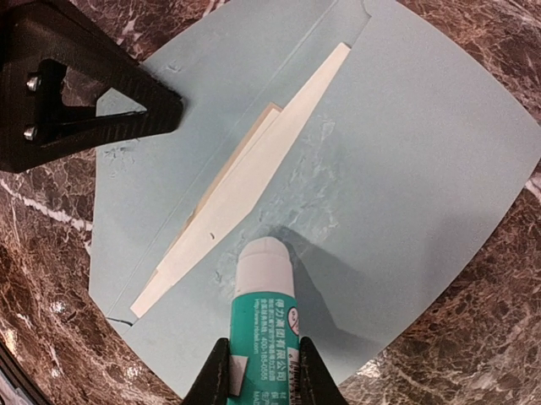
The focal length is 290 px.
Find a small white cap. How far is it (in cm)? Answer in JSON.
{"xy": [264, 269], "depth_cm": 9.6}
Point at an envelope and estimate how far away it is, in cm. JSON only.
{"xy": [414, 155], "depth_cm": 9.9}
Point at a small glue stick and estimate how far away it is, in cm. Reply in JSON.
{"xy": [264, 339], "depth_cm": 8.0}
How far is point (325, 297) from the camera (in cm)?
11.1
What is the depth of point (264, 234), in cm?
11.6
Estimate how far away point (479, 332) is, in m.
0.093
